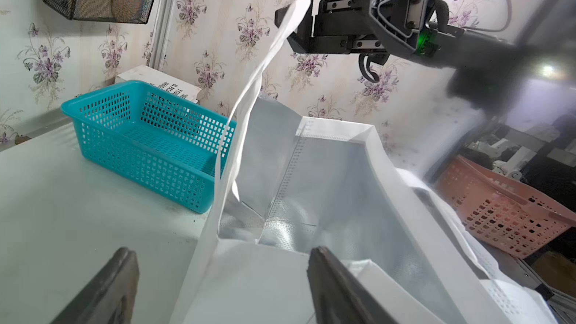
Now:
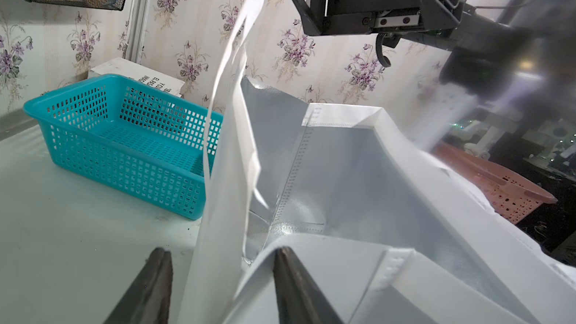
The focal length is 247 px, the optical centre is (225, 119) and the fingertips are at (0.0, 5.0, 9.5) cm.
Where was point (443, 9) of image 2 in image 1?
[396, 39]
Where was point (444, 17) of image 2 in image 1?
[399, 45]
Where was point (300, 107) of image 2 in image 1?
[294, 119]
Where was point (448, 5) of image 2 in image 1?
[401, 35]
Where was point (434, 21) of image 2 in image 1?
[393, 48]
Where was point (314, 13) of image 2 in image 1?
[299, 35]
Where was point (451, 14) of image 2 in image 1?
[405, 43]
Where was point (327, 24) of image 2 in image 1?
[313, 44]
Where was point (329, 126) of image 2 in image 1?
[321, 138]
